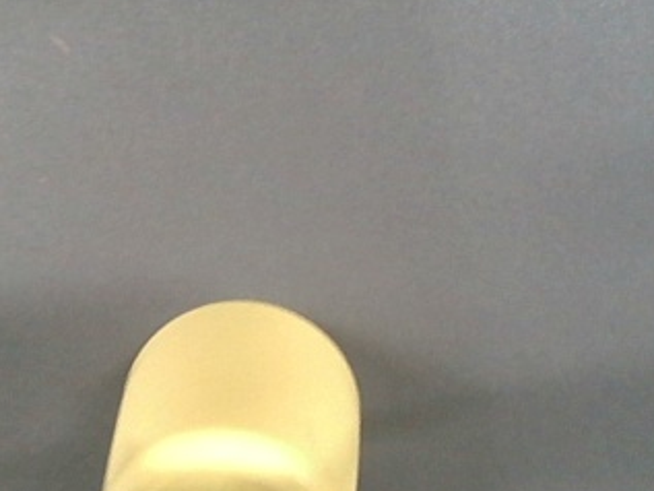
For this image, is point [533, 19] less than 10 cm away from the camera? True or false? false
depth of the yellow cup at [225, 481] 17.2 cm
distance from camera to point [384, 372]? 25.8 cm
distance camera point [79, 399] 25.1 cm
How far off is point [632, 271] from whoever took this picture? 26.0 cm
